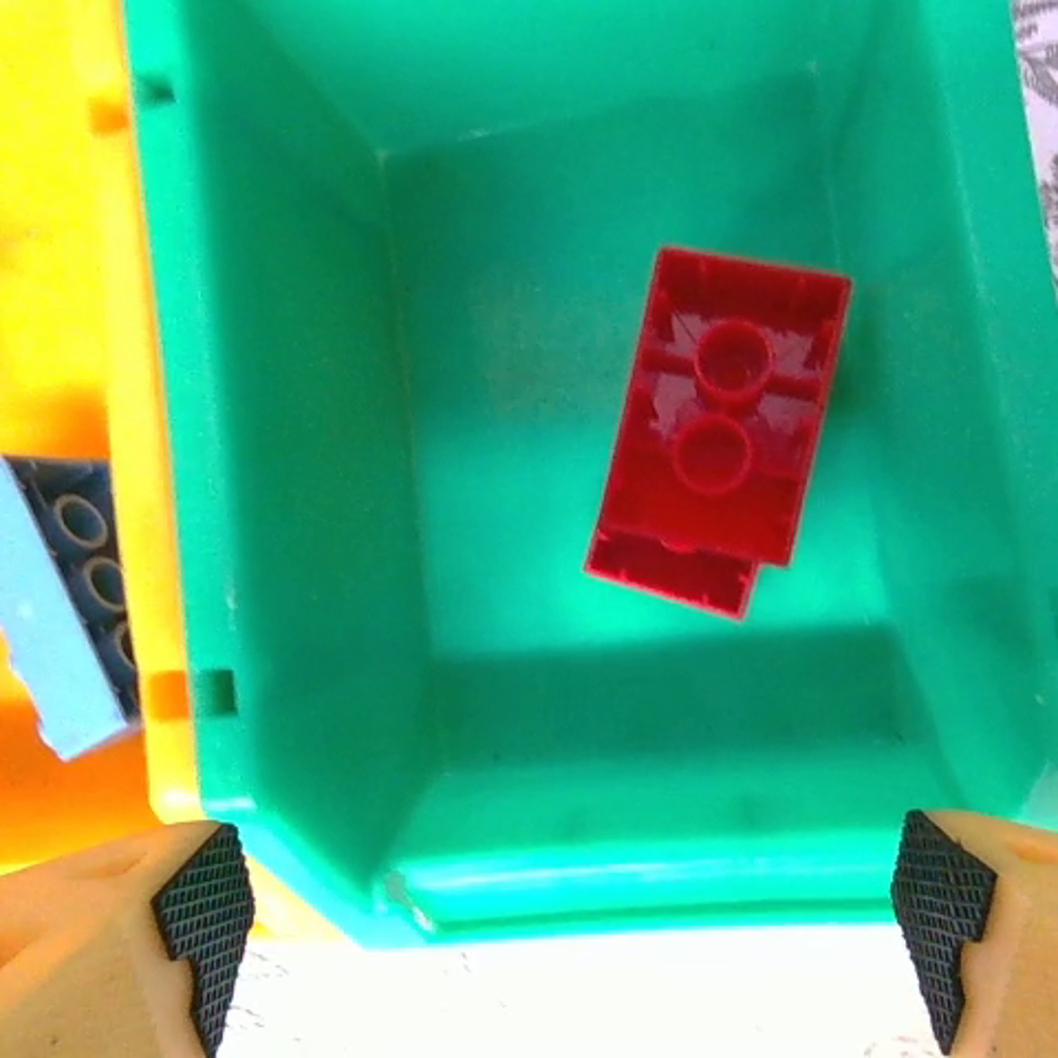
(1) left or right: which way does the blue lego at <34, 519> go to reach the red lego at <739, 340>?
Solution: right
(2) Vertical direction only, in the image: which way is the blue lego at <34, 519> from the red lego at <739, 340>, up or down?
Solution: down
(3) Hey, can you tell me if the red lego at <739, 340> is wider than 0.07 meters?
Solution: no
